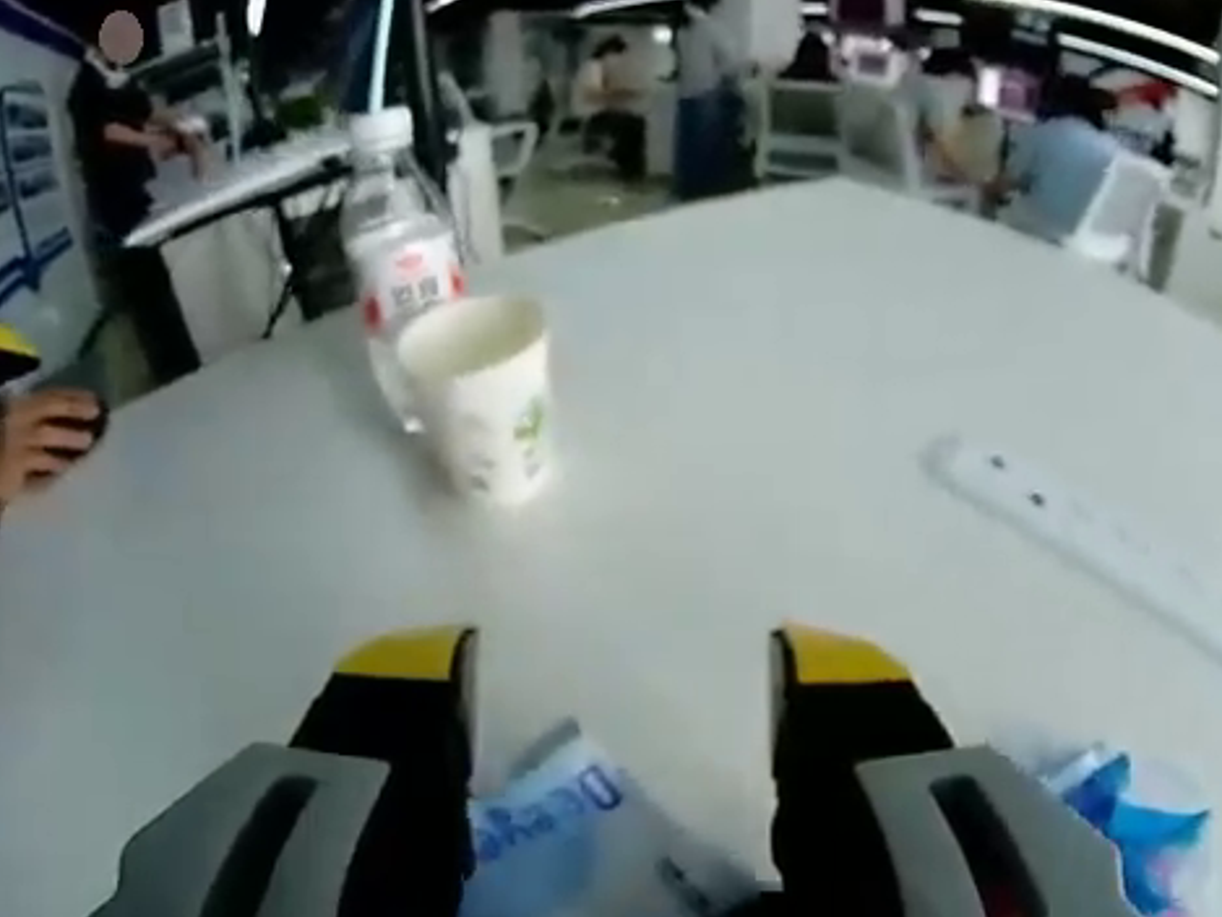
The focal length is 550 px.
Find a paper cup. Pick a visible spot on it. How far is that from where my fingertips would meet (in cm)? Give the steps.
Where the fingertips would meet: at (660, 615), depth ~ 12.8 cm
Paper cup: at (470, 329), depth ~ 25.6 cm
Ahead = object depth - fingertip depth = 25.6 - 12.8 = 12.8 cm
Right of the fingertips ~ -8.0 cm
Down from the fingertips ~ -8.4 cm
Straight-line distance = sqrt(ahead**2 + right**2 + down**2) = sqrt(12.8**2 + (-8.0)**2 + (-8.4)**2) = 17.3 cm
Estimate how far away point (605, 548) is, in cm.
23.2
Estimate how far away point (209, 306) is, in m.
1.435
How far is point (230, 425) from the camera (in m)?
0.321
